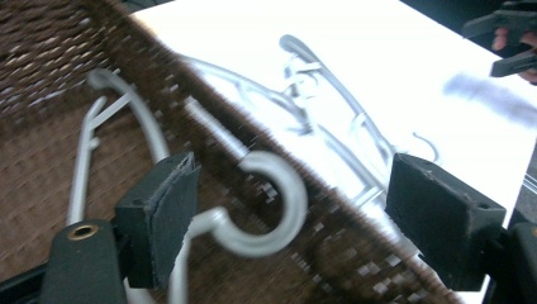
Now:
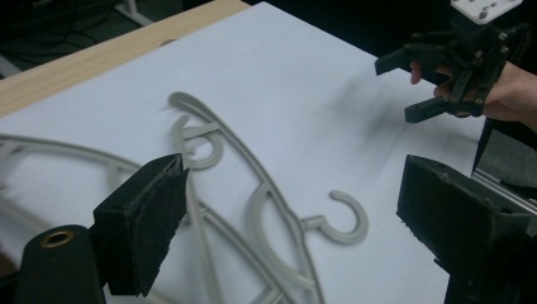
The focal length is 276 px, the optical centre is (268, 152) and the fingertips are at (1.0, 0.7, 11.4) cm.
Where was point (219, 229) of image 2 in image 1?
[329, 142]
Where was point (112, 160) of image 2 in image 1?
[242, 80]
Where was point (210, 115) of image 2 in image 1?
[313, 56]
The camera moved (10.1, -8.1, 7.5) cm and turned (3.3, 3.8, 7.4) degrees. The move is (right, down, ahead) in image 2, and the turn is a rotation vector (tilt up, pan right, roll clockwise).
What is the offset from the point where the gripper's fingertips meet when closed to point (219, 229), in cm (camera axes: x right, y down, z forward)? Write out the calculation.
In image 1: (329, 142)
Lens distortion: small
Corrected for the turn = (329, 142) rotated by (-3.3, -3.8, -7.4) degrees = (309, 151)
Parallax in x = 309 - 219 = 90 px
Pixels from centre = 309 - 268 = 41 px
Depth = (focal length * move right - pixels from centre * move ahead) / parallax = (276 * 10.1 - 41 * 7.5) / 90 = (2787.6 - 307.5) / 90 = 2480.1 / 90 = 27.6 cm
Right of the camera = (x - centre x) * depth / focal length = (219 - 268) * 27.6 / 276 = -4.9 cm
Down from the camera = (y - centre y) * depth / focal length = (229 - 152) * 27.6 / 276 = 7.7 cm
Offset = (right, down, depth) - fingertips = (-4.9, 7.7, 27.6) - (1.0, 0.7, 11.4) = (-5.9, 7.0, 16.2) cm
Would the fingertips close on that exact spot? no
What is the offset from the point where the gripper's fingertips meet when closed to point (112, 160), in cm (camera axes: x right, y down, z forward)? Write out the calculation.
In image 1: (242, 80)
Lens distortion: small
Corrected for the turn = (242, 80) rotated by (-3.3, -3.8, -7.4) degrees = (216, 101)
Parallax in x = 216 - 112 = 104 px
Pixels from centre = 216 - 268 = -52 px
Depth = (focal length * move right - pixels from centre * move ahead) / parallax = (276 * 10.1 - (-52) * 7.5) / 104 = (2787.6 - (-390)) / 104 = 3177.6 / 104 = 30.6 cm
Right of the camera: about -17.5 cm
Down from the camera: about 0.9 cm
Offset = (right, down, depth) - fingertips = (-17.5, 0.9, 30.6) - (1.0, 0.7, 11.4) = (-18.5, 0.2, 19.2) cm
Would the fingertips close on that exact spot? no
